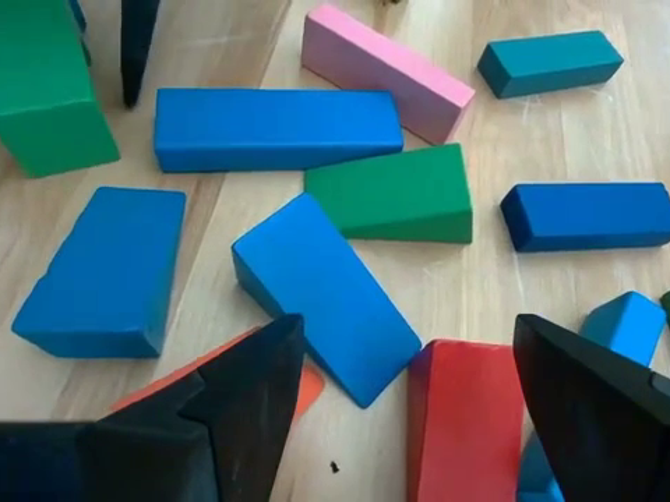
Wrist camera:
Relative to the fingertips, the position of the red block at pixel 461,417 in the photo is lower.
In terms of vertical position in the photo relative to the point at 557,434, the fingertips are further up.
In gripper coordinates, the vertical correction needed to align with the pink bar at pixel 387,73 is 6 cm up.
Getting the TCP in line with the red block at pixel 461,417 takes 2 cm to the right and 3 cm down.
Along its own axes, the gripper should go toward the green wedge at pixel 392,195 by 0 cm to the left and 2 cm up.
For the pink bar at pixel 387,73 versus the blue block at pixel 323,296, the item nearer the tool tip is the blue block.
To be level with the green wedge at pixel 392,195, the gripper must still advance 6 cm.
